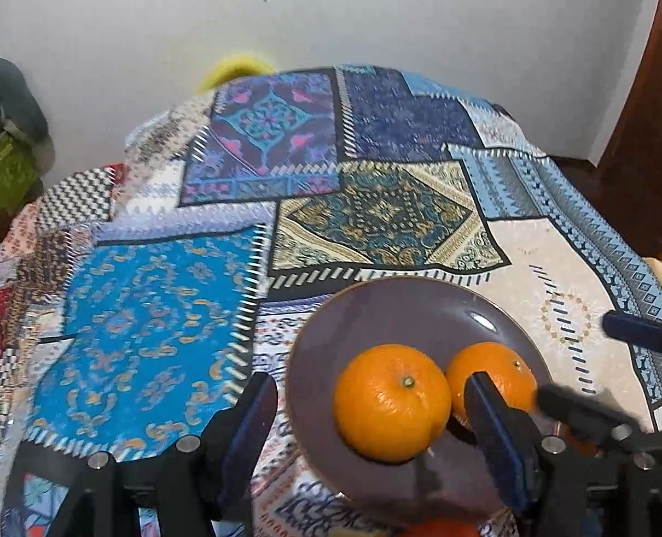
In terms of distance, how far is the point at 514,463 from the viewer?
6.1 cm

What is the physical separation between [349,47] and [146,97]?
80.5 centimetres

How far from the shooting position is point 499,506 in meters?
0.142

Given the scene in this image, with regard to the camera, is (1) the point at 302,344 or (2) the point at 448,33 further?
(2) the point at 448,33

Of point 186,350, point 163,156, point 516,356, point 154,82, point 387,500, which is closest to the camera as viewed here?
point 387,500

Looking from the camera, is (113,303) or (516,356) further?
(113,303)

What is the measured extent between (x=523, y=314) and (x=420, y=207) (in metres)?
0.165

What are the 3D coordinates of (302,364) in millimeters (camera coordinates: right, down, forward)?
(-20, 62, 214)

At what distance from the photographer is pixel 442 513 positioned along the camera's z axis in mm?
145

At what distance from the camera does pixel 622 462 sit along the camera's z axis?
50mm

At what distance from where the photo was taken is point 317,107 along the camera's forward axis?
1.475ft

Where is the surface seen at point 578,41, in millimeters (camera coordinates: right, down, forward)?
(1200, -1219, 1074)

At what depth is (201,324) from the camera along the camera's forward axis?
0.258 metres

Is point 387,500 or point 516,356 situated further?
point 516,356

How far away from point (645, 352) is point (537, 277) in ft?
0.479

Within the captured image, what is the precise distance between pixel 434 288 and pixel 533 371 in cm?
10.7

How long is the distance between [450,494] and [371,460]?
5.4cm

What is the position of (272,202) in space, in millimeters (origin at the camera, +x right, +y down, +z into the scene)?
(-69, -78, 387)

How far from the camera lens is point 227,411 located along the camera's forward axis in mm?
91

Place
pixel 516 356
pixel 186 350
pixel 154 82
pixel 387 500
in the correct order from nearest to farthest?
pixel 387 500, pixel 516 356, pixel 186 350, pixel 154 82

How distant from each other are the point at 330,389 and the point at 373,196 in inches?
9.64

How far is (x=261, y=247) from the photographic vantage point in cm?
33.0

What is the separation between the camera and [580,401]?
0.105m
